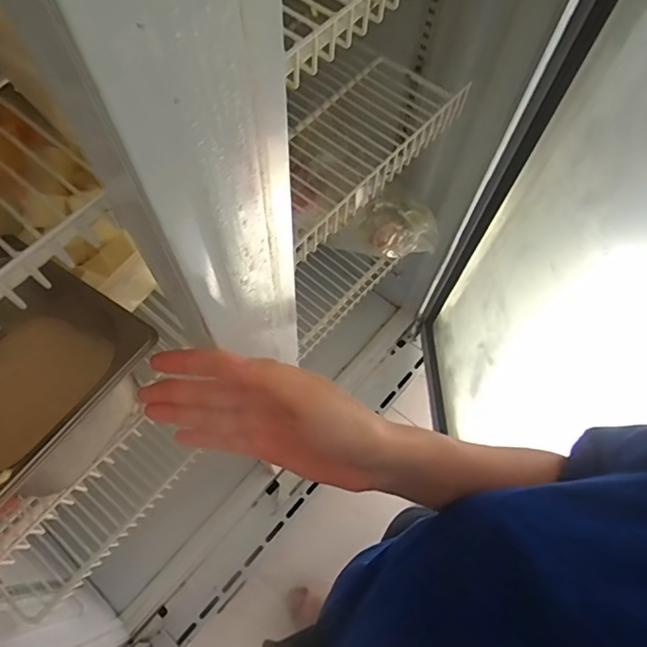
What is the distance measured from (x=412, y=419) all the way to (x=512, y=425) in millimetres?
648

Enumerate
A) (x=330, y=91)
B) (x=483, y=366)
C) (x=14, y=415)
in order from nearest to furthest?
(x=14, y=415) < (x=330, y=91) < (x=483, y=366)

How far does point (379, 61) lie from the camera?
2.001 ft

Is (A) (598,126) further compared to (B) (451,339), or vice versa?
(B) (451,339)

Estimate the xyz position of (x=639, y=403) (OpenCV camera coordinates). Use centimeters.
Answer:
(37.3, 9.7, 60.5)

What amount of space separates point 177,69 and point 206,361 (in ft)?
0.575

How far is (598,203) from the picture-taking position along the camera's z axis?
19.33 inches

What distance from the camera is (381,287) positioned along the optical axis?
41.19 inches

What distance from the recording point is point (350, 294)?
2.440ft

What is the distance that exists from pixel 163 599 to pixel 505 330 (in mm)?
733

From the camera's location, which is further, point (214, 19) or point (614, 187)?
point (614, 187)

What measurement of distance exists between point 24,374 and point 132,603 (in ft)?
1.930

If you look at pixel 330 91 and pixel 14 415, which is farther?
pixel 330 91

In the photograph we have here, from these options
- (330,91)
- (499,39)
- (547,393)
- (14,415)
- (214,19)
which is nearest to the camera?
(214,19)

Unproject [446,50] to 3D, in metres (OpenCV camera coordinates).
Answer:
(0.137, -0.304, 0.574)

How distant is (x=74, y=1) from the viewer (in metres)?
0.131

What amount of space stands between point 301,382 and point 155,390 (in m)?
0.113

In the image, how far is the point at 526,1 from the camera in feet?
1.628

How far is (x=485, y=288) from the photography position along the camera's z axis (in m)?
0.739

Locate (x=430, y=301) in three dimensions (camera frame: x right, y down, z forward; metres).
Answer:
(0.206, -0.041, 0.971)

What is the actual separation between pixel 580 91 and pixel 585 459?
37.8cm

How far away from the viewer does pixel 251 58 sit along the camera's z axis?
187mm

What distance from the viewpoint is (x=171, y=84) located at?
0.164 meters
